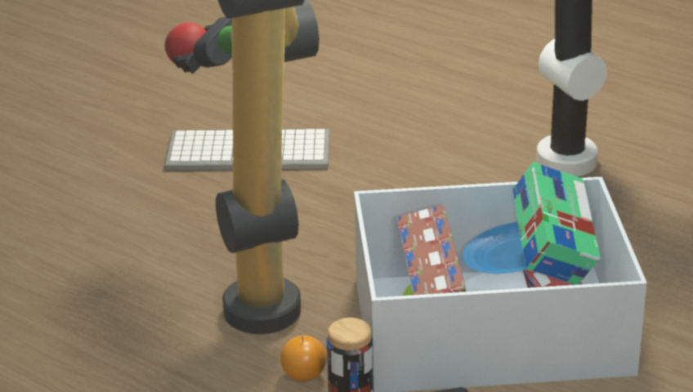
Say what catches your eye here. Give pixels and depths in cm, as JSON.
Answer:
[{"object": "keyboard", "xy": [219, 149], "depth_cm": 297.2}, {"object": "box", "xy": [431, 252], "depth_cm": 242.7}]

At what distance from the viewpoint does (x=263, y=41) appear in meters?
2.21

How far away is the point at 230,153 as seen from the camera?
9.713ft

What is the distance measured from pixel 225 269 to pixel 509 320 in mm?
557

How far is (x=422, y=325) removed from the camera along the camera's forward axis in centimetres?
232.0

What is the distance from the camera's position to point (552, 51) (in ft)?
9.27

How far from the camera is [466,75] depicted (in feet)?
10.64

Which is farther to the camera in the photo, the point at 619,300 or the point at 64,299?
the point at 64,299

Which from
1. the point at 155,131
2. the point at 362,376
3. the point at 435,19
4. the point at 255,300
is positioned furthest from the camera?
the point at 435,19

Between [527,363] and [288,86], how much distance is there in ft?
3.41

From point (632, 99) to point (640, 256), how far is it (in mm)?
557

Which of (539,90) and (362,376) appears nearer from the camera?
(362,376)

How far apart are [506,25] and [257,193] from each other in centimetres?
121.1

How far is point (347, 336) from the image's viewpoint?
2.29 m

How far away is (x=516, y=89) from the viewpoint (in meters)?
3.19

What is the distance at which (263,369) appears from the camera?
2433 mm

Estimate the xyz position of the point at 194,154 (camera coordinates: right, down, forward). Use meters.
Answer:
(-0.281, -0.077, 2.958)

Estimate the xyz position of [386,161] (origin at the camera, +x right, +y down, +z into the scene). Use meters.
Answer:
(0.073, -0.064, 2.958)
